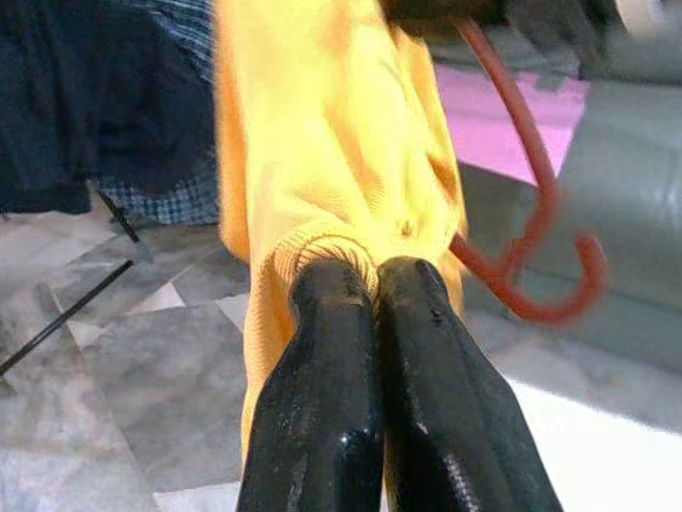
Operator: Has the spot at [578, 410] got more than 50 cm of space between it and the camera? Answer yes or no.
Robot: yes
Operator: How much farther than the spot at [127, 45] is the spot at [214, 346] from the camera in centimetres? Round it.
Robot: about 45 cm
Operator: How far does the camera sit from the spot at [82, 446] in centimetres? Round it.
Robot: about 91 cm
